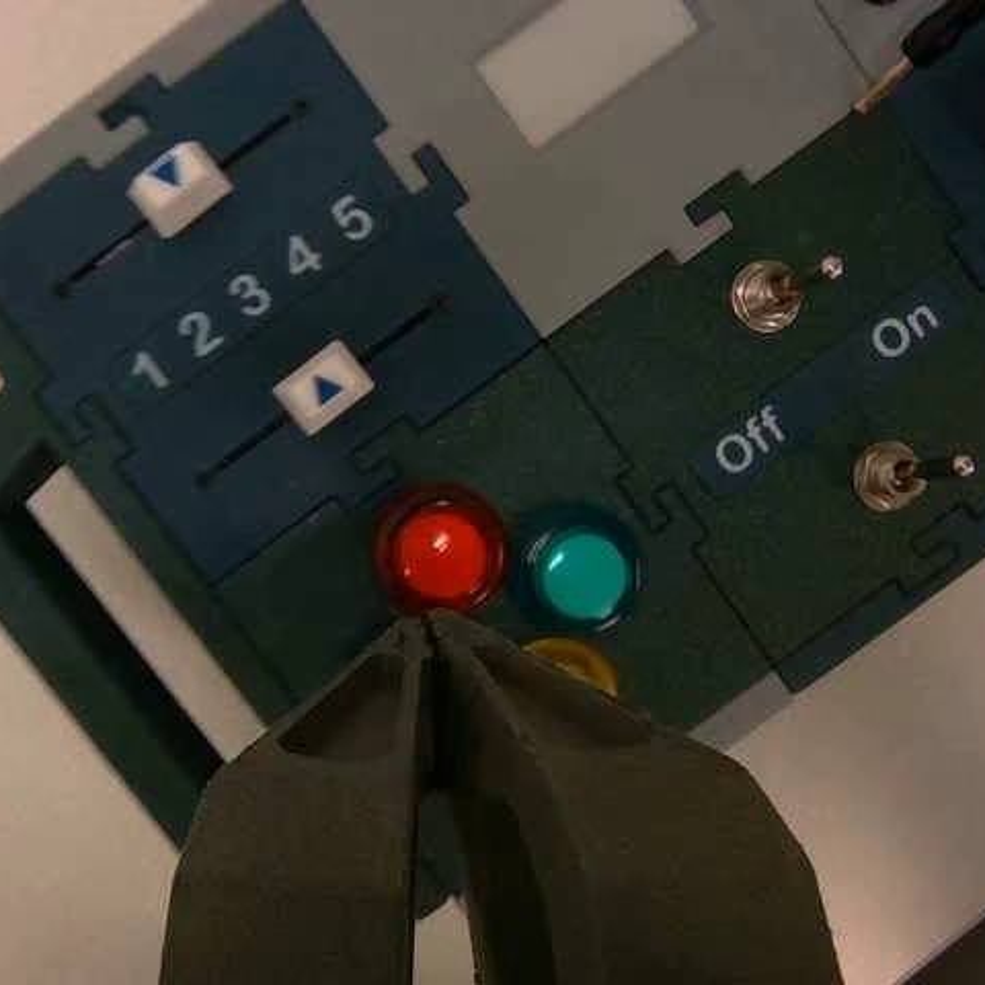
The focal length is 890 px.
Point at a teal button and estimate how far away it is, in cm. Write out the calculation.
Pixel: (579, 565)
Edge pixels: (538, 575), (631, 575)
Size in the image = 631 - 538 = 93 px
Physical size ≈ 2.2 cm
Depth = focal length × physical size / size in the image = 890 × 2.2 / 93 = 21.1 cm
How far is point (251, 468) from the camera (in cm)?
21.0
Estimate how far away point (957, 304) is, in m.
0.21
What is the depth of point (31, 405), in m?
0.21
